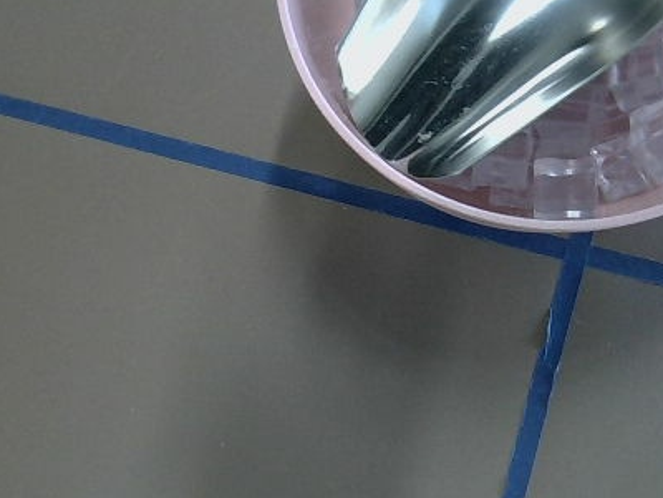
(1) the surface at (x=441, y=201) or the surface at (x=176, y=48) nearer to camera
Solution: The surface at (x=441, y=201) and the surface at (x=176, y=48) differ in depth, and the closer of them is the surface at (x=441, y=201).
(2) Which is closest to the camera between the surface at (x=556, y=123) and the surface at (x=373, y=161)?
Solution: Between the surface at (x=556, y=123) and the surface at (x=373, y=161), the one more in the foreground is the surface at (x=373, y=161).
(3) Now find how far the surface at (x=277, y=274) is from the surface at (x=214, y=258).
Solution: From the surface at (x=214, y=258) to the surface at (x=277, y=274) it is 3.2 cm.
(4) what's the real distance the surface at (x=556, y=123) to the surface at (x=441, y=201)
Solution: The actual distance between the surface at (x=556, y=123) and the surface at (x=441, y=201) is close to 7.5 cm.
